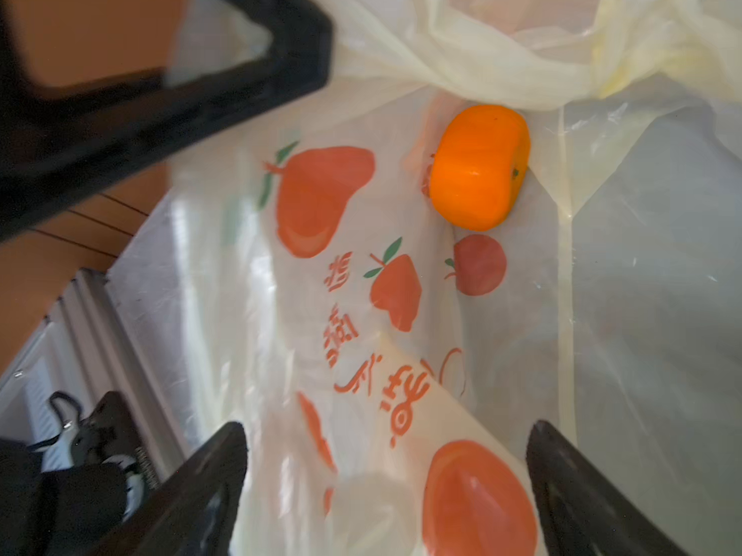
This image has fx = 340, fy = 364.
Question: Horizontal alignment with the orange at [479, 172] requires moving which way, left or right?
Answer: right

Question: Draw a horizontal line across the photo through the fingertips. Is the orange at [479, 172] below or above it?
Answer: above

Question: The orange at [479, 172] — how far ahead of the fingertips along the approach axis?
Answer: about 15.4 centimetres

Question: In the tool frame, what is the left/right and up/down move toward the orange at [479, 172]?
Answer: 5.8 centimetres to the right and 3.1 centimetres up

